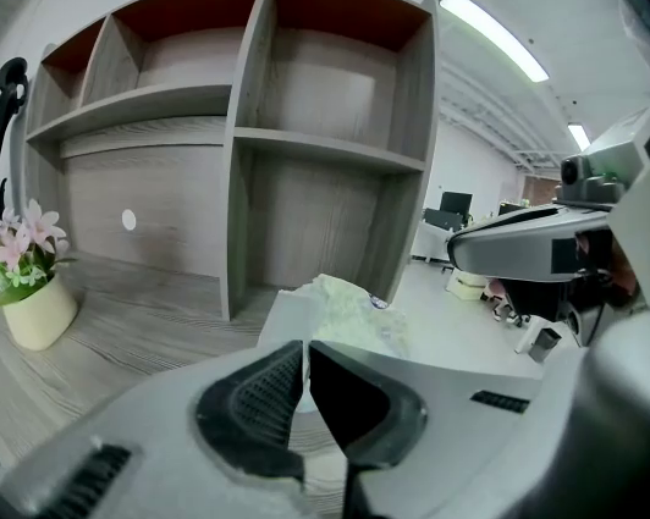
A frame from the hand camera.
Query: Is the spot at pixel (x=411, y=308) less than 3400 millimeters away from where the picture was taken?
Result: yes
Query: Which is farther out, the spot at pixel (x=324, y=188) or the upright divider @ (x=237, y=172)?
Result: The spot at pixel (x=324, y=188) is the more distant one.
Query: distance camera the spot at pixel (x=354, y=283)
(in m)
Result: Somewhere near 0.415 meters.
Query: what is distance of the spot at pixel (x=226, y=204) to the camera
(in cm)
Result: Maybe 19.7 centimeters.
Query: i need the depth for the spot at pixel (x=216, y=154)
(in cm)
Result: I'd estimate 27.3 centimeters.
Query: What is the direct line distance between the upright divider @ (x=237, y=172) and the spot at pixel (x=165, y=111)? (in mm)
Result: 200 millimeters
